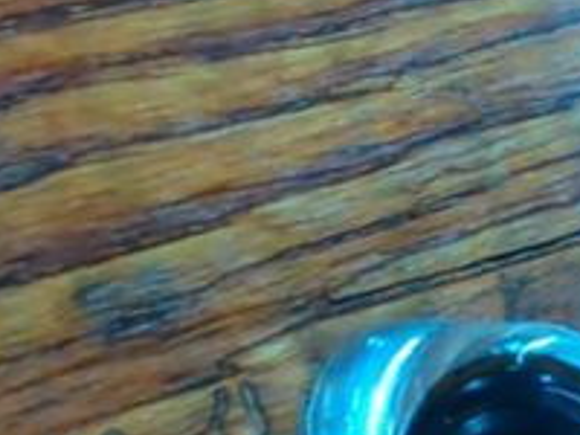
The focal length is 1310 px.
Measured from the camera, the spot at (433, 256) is 0.439 m away.
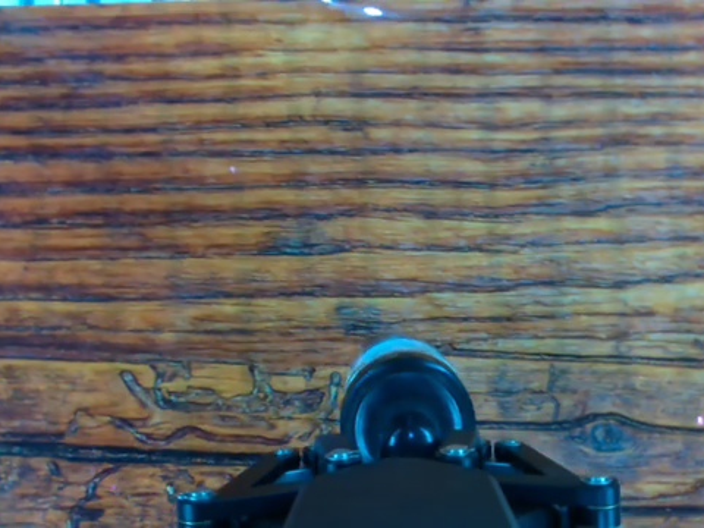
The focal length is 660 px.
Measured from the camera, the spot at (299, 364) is 0.423 m away.
